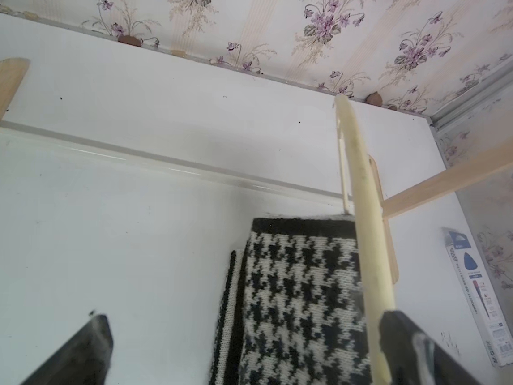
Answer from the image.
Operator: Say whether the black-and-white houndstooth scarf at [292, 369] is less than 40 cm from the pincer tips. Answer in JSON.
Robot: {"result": true}
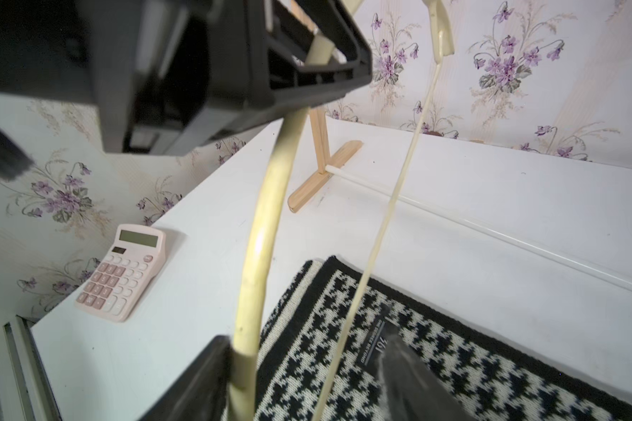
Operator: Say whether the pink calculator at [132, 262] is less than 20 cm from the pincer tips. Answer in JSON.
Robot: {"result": false}
